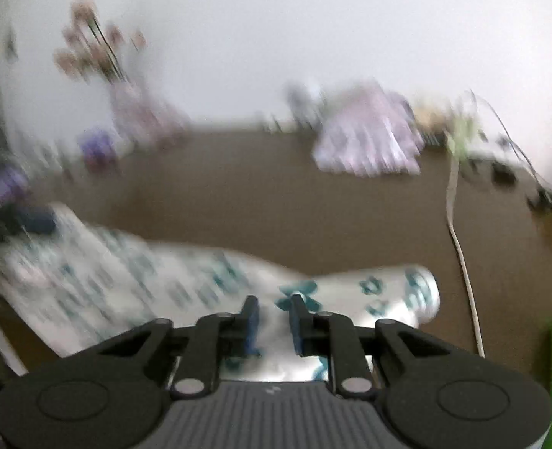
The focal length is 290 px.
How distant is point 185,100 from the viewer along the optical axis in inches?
32.62

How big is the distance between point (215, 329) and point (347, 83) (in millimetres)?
694

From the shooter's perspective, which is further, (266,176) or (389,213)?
(266,176)

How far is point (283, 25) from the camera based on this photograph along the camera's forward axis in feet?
2.002

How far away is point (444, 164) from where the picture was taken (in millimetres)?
515

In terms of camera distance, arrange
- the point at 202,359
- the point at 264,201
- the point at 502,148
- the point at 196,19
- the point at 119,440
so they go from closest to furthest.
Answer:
1. the point at 119,440
2. the point at 202,359
3. the point at 264,201
4. the point at 502,148
5. the point at 196,19

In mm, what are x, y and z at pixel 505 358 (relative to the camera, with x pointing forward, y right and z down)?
(143, 170, 97)

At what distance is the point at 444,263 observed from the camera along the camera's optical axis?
24.8 cm

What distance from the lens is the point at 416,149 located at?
1.697ft

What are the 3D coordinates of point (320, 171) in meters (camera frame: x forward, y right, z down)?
(0.510, 0.080, -0.096)

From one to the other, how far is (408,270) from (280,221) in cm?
17.1

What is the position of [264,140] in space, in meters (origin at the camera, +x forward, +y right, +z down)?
(0.790, -0.032, -0.240)

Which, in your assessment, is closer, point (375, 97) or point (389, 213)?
point (389, 213)

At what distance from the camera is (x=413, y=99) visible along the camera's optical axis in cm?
58.0

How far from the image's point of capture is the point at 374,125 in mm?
554

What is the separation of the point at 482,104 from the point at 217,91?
0.716 m

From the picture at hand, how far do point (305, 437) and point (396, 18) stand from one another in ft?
2.413

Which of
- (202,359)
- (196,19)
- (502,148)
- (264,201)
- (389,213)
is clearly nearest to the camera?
(202,359)

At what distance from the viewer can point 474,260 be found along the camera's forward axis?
24.6 cm

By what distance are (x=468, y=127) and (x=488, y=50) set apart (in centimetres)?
22.2

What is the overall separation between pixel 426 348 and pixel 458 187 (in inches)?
17.49

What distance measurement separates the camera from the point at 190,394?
51 mm

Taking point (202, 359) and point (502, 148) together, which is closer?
point (202, 359)
